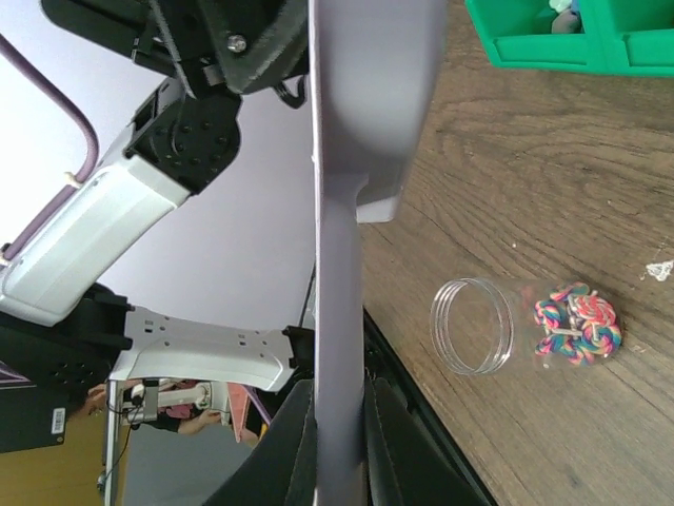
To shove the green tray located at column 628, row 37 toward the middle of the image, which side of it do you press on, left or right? Right.
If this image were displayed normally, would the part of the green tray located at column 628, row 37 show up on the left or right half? Right.
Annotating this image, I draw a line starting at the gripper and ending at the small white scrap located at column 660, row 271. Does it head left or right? Right.
